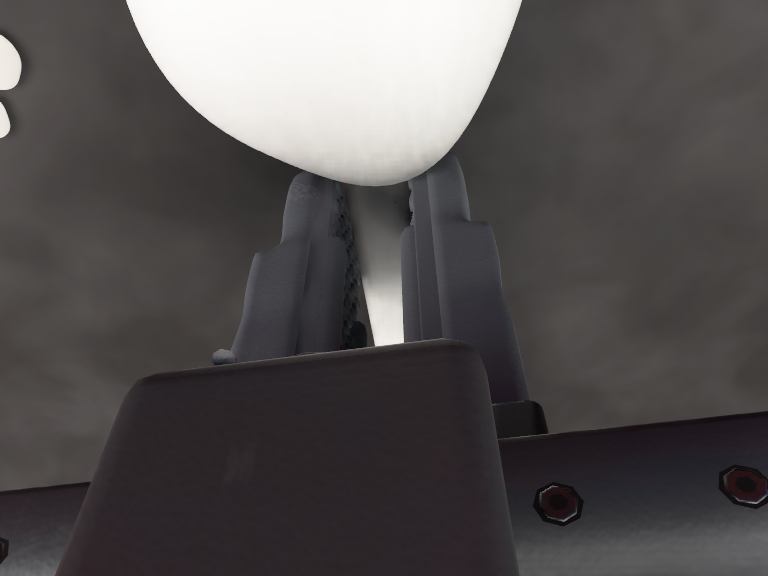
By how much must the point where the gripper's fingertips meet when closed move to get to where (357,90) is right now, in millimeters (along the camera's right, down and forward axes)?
(-4, -17, -37)

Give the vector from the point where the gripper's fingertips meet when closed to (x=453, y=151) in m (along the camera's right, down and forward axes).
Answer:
(0.017, -0.015, 0.007)

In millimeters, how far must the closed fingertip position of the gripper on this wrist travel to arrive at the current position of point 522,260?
49

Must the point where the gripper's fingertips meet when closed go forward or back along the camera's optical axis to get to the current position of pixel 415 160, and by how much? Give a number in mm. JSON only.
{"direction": "back", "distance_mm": 27}

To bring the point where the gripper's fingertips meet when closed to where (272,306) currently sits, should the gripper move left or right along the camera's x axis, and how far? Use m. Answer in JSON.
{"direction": "left", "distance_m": 0.018}

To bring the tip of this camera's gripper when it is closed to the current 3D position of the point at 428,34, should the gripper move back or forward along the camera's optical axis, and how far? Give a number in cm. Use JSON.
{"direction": "back", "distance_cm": 4.3}

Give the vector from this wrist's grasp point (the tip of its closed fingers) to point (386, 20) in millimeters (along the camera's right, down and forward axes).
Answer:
(1, -27, -44)

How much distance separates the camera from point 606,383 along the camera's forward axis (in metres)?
0.218

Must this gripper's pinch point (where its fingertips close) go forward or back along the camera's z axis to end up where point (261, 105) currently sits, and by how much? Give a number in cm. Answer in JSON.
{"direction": "back", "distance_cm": 3.2}

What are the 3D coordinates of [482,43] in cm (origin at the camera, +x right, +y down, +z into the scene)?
(1.7, -4.3, 11.8)

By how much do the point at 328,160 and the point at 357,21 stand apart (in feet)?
0.090

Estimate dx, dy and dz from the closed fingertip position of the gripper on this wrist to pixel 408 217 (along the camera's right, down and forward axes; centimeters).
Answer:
(0.6, 0.2, -0.2)

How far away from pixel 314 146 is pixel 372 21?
0.026 meters

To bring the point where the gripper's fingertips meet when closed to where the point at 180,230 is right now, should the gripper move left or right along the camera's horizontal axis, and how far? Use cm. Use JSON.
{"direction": "left", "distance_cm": 5.3}

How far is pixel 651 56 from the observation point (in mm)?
150

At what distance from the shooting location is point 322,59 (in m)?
0.118

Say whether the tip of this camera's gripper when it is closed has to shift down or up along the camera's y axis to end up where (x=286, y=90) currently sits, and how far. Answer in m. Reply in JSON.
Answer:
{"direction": "up", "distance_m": 0.018}

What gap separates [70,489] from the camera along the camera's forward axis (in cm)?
7.9

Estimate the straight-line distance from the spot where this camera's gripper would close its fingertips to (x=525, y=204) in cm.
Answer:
4.1

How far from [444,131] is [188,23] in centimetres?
4.9
